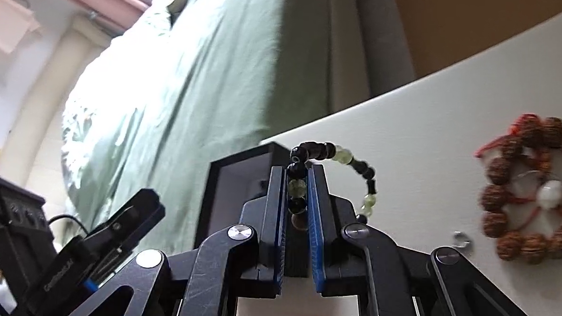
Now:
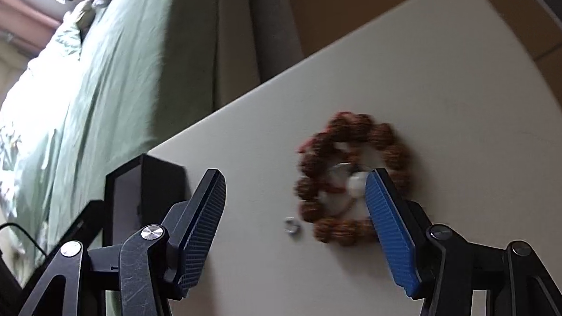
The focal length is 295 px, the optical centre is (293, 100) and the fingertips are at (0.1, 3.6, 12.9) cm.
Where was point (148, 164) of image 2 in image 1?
[276, 155]
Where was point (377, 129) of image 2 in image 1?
out of view
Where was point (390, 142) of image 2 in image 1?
out of view
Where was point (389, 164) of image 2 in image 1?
out of view
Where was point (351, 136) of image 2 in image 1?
[544, 140]
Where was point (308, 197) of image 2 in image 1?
[495, 208]
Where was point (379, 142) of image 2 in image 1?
out of view
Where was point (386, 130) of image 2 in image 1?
out of view
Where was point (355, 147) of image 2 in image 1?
[546, 153]
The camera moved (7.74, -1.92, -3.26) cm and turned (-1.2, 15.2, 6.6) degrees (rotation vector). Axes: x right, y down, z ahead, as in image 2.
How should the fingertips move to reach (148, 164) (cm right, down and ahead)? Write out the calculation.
Match in image 1: (276, 155)
Lens distortion: too large to triangulate
Estimated depth ≈ 27.2 cm
Right of the camera ≈ -14.9 cm
Down from the camera ≈ 6.6 cm
Offset = (right, down, depth) - fingertips = (-14.9, 6.6, 27.2) - (0.1, 3.6, 12.9) = (-15.0, 3.0, 14.3) cm
Between the fingers? no
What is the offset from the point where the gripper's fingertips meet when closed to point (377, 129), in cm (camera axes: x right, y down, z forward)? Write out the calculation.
Match in image 1: out of view, so can't triangulate
Estimated depth ≈ 19.1 cm
Right of the camera ≈ 5.6 cm
Down from the camera ≈ 1.9 cm
Offset = (right, down, depth) - fingertips = (5.6, 1.9, 19.1) - (0.1, 3.6, 12.9) = (5.5, -1.7, 6.2) cm
Between the fingers? no
